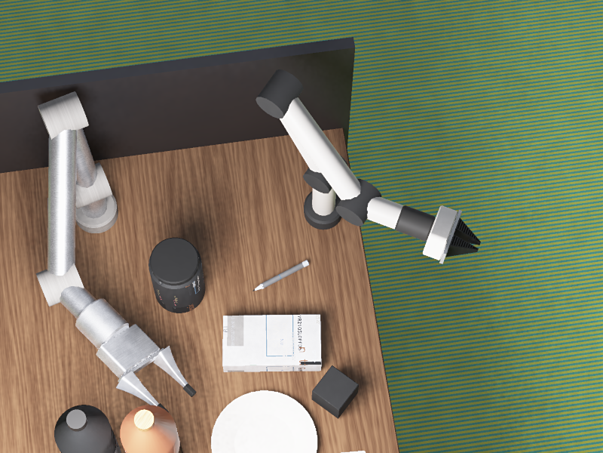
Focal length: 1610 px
Please tell me the depth of the box at column 271, row 343 as seen from the camera.
(1) 4.69m
(2) 7.97m
(3) 2.76m
(4) 13.54m
=> 3
Judge whether the spot at pixel column 289, row 437 lies more than 5m away from the camera.
(1) Yes
(2) No
=> 2
I want to know how far the bottle at column 85, row 431 is from the camera.
(1) 2.45m
(2) 0.78m
(3) 4.34m
(4) 1.39m
=> 1
What's the as-the-crow-flies distance from the bottle at column 85, row 431 to the jar at column 177, row 275?
(1) 0.49m
(2) 0.35m
(3) 0.69m
=> 2
what is distance of the jar at column 177, row 275 to the camera
(1) 1.33m
(2) 2.69m
=> 2
